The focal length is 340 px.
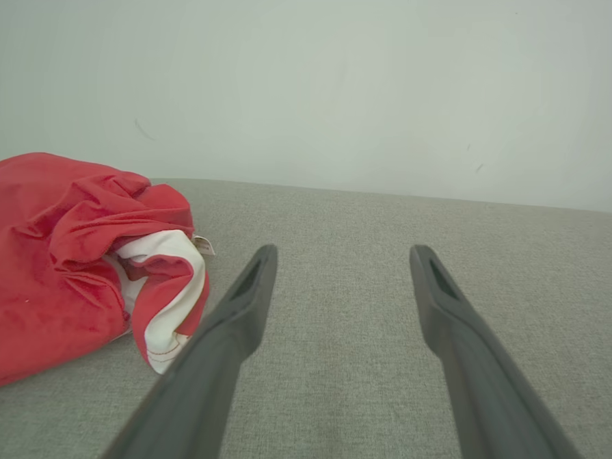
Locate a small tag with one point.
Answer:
(203,243)

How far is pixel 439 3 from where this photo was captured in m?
0.447

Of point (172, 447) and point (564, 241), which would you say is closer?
point (172, 447)

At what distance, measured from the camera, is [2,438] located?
182 mm

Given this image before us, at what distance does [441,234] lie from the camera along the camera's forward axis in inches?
13.59

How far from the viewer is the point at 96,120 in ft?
1.790

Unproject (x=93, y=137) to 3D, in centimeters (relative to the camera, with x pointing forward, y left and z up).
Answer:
(56.0, 33.6, 14.5)

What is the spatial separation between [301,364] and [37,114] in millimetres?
587

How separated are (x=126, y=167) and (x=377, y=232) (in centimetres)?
45.4

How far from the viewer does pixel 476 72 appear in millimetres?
486

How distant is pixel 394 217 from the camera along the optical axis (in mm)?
377

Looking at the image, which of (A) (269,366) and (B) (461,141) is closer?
(A) (269,366)

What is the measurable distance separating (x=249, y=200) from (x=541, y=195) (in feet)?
1.766

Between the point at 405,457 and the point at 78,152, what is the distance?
2.079 feet

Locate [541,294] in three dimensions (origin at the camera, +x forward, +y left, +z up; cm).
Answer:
(27.1, -21.0, -5.8)

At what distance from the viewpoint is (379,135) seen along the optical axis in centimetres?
54.0

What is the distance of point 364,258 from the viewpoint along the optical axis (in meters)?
0.304

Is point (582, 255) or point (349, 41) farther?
point (349, 41)
